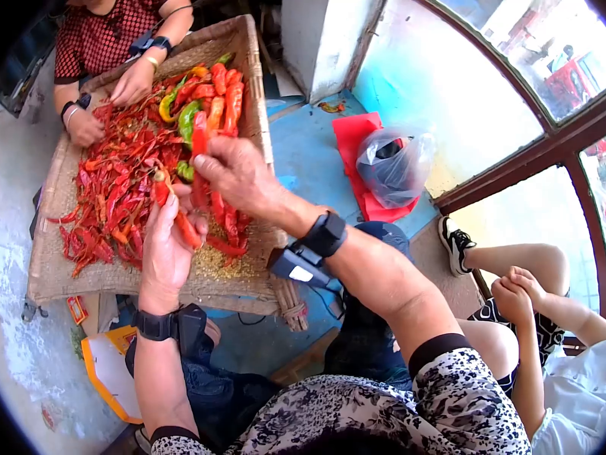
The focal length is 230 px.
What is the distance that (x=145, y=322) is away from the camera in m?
0.213

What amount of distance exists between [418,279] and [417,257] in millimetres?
614

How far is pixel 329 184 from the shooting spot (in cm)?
83.0

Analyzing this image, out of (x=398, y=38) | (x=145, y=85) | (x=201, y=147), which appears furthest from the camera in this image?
(x=398, y=38)

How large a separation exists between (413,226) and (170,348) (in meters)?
0.865

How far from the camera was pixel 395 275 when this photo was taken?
0.789 ft

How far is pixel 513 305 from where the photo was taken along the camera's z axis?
0.309 meters

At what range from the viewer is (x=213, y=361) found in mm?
653

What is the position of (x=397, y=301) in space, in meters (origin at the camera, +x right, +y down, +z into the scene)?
(0.109, 0.085, 0.244)

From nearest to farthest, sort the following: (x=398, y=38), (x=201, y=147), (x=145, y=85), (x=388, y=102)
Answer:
(x=201, y=147) < (x=145, y=85) < (x=398, y=38) < (x=388, y=102)

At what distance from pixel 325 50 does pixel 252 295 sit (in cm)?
76.8

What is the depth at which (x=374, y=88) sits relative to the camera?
77.5 cm

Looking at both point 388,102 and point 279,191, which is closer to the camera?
point 279,191

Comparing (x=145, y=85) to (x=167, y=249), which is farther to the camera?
(x=145, y=85)

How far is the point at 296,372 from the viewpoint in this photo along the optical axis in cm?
65.5

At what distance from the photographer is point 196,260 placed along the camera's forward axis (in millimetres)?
358

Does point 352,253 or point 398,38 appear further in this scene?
point 398,38

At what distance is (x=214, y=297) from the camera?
1.109ft

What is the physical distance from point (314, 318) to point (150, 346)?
557mm

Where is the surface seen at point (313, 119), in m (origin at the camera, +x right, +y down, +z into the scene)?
(0.037, -0.444, 0.888)

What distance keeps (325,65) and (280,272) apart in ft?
2.605

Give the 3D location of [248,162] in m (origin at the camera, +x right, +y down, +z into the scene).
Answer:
(-0.054, -0.064, 0.219)

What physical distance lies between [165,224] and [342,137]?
72.5 centimetres
